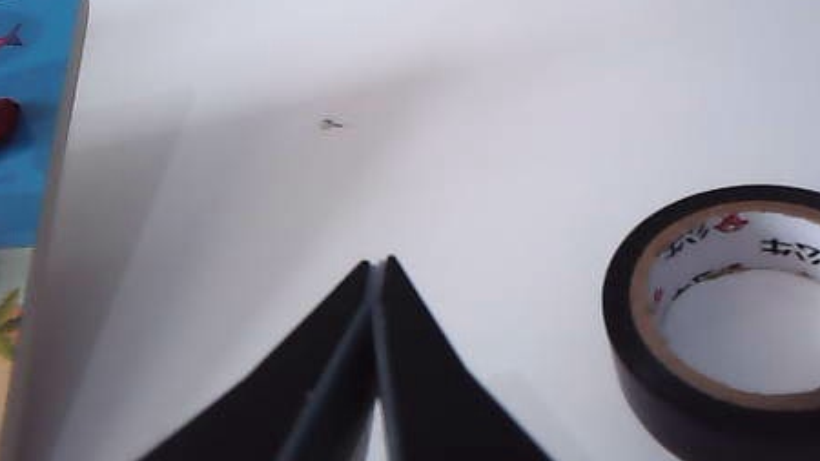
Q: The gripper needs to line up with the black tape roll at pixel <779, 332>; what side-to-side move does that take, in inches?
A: 3.2 in to the right
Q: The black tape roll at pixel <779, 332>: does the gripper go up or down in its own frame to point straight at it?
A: down
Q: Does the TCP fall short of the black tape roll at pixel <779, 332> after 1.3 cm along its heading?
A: yes
